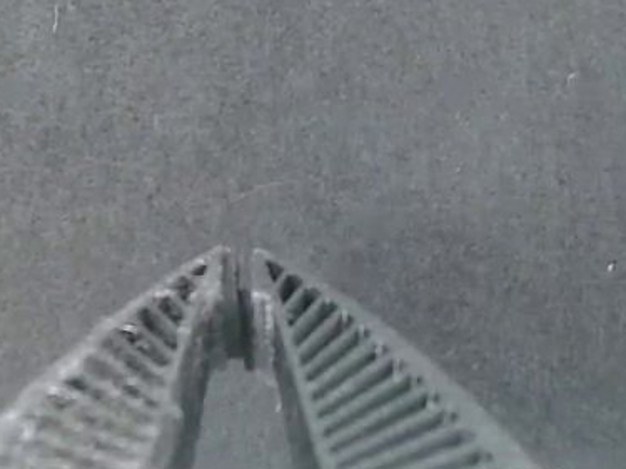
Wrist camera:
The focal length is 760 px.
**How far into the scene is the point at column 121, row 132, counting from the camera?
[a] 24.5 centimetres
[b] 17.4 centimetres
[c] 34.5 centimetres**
b

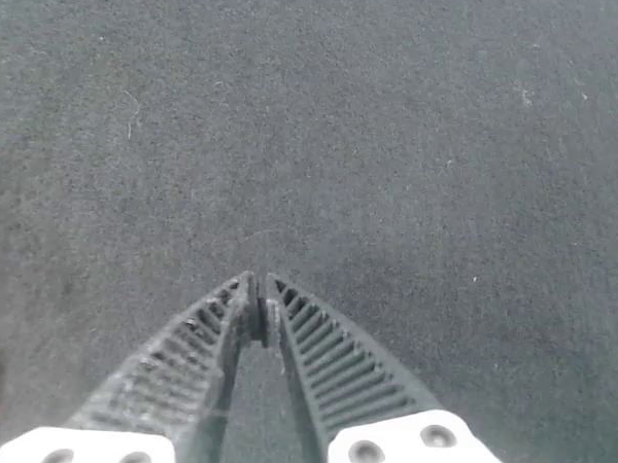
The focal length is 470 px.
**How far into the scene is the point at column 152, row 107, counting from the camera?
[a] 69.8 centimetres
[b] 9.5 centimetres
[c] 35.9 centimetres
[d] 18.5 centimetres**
d

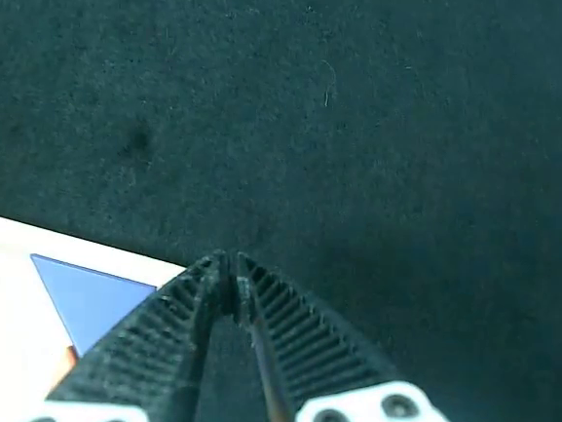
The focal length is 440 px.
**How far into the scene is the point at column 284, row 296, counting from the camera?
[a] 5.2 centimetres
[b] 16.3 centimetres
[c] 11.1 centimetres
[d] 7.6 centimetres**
c

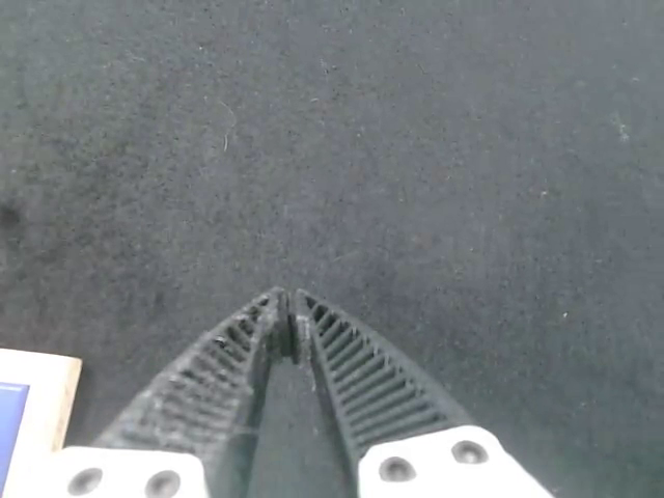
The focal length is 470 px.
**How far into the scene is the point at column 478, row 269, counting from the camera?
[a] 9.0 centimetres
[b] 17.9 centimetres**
b

